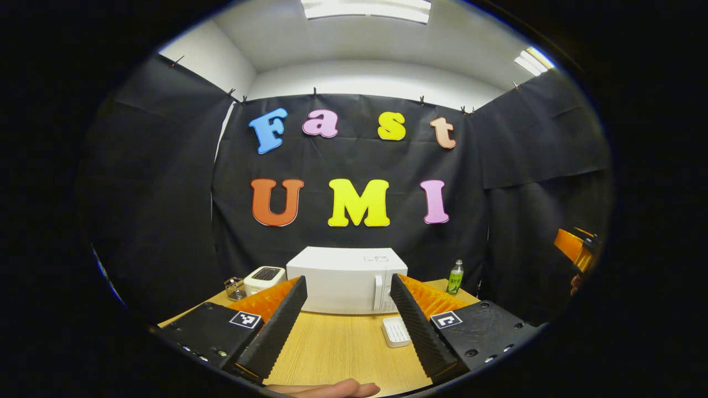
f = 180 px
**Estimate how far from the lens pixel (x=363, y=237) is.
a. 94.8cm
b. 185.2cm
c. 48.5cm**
a. 94.8cm

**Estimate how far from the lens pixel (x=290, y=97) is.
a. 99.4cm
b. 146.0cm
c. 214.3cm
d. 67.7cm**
a. 99.4cm

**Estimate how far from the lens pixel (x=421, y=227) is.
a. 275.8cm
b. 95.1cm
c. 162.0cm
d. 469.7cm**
b. 95.1cm

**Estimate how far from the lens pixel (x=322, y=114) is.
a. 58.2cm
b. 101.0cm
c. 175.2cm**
b. 101.0cm

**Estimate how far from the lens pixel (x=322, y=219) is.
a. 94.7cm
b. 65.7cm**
a. 94.7cm

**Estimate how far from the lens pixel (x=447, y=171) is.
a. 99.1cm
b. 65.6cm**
a. 99.1cm

